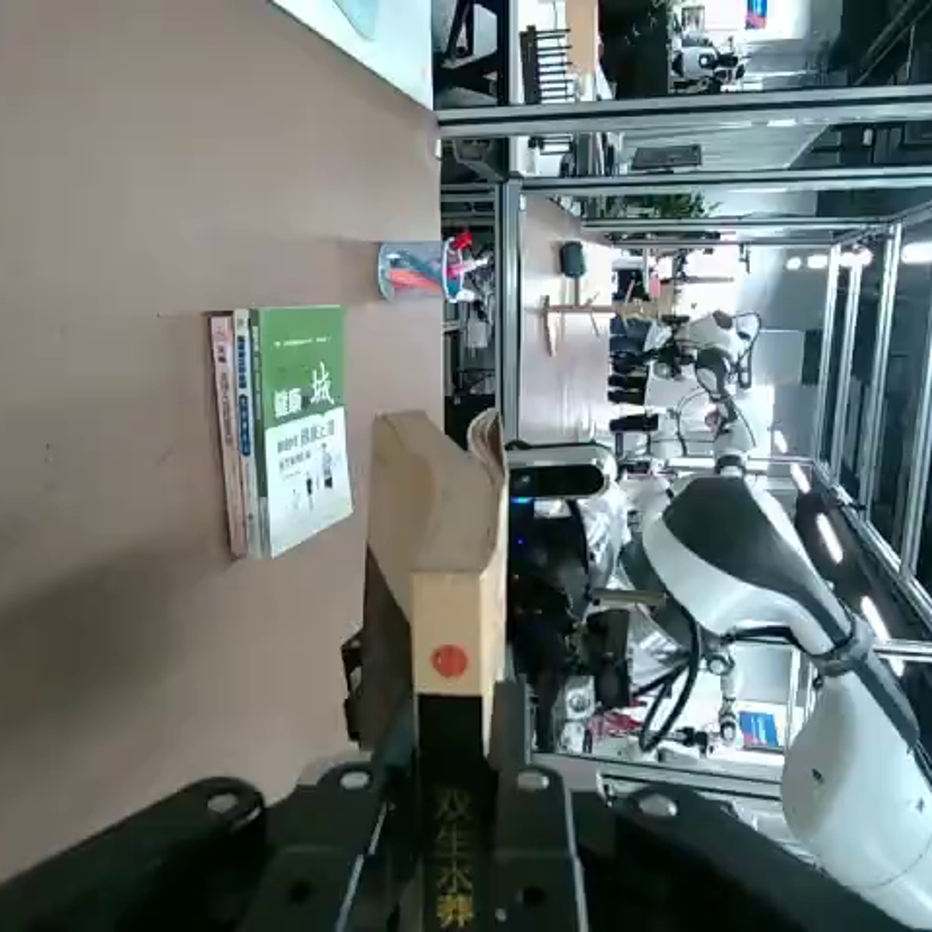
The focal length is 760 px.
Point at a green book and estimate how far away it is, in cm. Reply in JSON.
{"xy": [298, 340], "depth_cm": 74.8}
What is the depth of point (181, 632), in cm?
66.0
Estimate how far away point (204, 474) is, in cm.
68.4
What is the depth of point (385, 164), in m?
1.045
